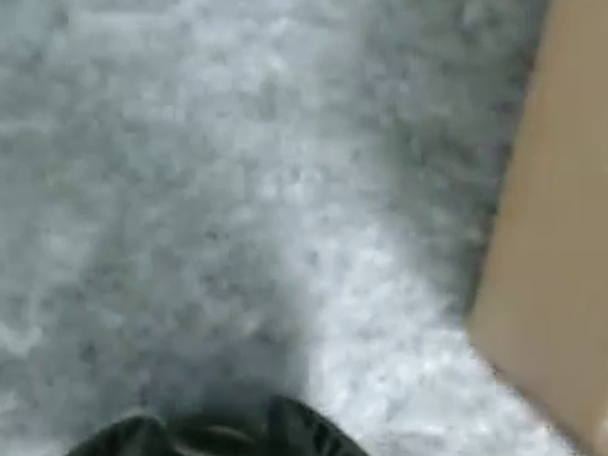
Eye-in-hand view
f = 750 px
| viewer distance to pixel (x=451, y=346) | 9 cm. |
| pixel (x=385, y=72) depth from viewpoint | 9 cm. |
| distance pixel (x=152, y=455) to pixel (x=253, y=87) | 5 cm. |
